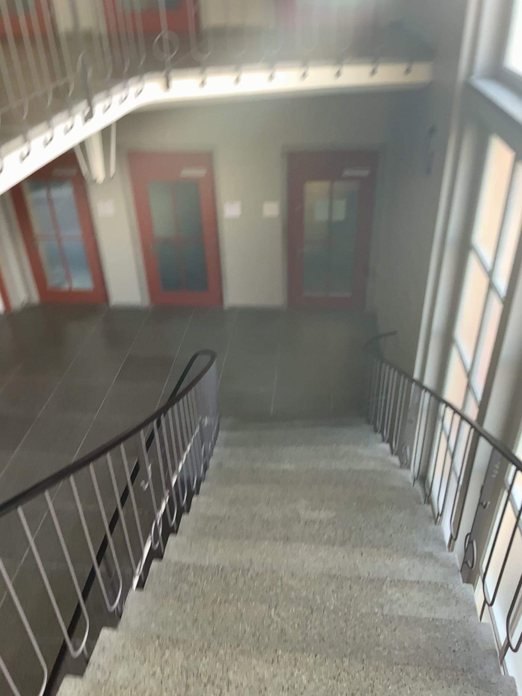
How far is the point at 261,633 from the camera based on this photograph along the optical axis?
2404 millimetres

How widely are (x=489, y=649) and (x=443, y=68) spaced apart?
395 centimetres

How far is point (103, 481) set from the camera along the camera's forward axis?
2381mm

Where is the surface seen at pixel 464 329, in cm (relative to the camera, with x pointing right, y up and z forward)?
(144, 12, 411)

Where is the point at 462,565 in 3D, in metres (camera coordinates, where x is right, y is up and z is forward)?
(1.03, -1.13, 2.97)

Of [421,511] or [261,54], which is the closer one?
[421,511]

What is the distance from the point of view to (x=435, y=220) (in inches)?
182

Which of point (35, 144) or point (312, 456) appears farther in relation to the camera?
point (312, 456)

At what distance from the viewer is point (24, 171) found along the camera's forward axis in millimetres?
3066

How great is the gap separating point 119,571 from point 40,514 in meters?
0.80

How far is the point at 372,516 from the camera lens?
12.4ft

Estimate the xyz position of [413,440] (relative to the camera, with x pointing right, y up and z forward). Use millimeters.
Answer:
(1175, -734, 4500)

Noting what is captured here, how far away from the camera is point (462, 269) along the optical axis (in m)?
4.53

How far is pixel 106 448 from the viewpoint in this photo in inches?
94.9

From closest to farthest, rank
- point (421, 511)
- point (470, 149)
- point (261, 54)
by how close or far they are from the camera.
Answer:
1. point (421, 511)
2. point (470, 149)
3. point (261, 54)

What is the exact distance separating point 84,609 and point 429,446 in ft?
8.42

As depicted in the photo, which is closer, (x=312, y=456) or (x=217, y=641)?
(x=217, y=641)

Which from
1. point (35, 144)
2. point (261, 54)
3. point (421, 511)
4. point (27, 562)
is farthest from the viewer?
point (261, 54)

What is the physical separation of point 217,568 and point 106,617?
764 millimetres

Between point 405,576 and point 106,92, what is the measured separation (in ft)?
11.8

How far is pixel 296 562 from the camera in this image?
10.3 ft

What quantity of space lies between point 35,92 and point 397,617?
3.17m

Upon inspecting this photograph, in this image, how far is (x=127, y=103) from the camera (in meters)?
4.24
